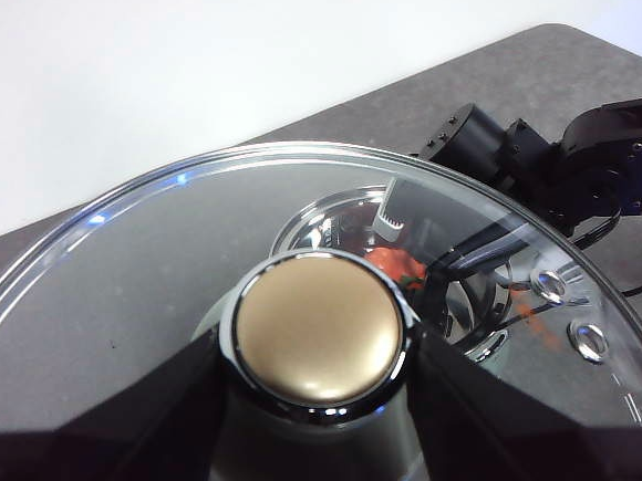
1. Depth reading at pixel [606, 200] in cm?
33.0 cm
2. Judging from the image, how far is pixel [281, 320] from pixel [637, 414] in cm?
12.6 cm
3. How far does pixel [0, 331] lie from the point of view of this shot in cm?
16.3 cm
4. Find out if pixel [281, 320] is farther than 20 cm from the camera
no
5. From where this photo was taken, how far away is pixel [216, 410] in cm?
11.3 cm
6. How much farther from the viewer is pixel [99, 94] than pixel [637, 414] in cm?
55.2 cm
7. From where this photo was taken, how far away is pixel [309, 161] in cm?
20.9 cm
